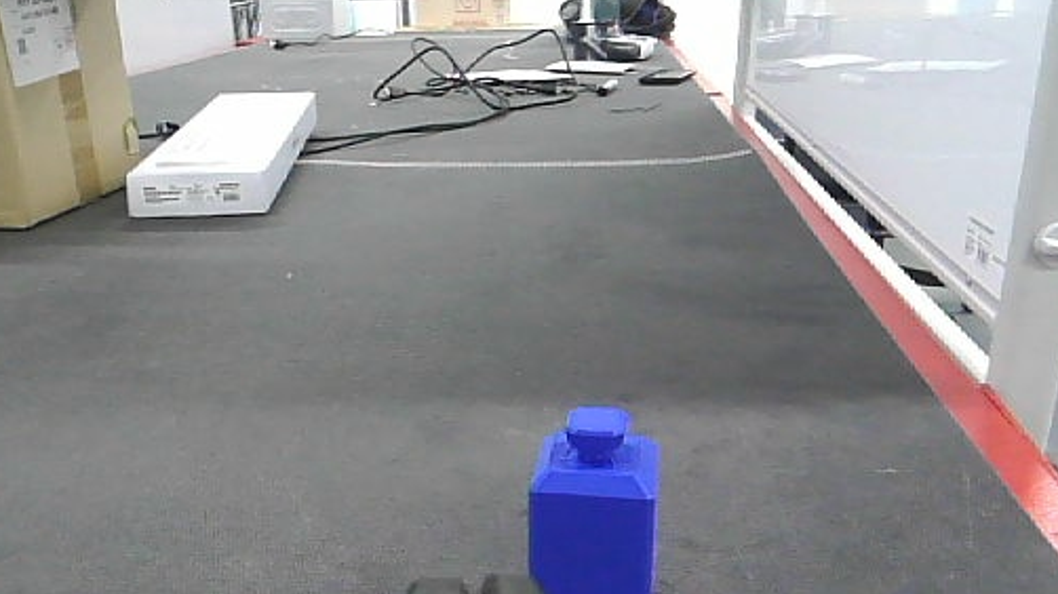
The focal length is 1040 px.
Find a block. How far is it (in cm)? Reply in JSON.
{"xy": [597, 538], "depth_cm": 38.1}
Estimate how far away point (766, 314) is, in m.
0.762
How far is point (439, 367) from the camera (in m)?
0.686
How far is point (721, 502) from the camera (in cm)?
51.0
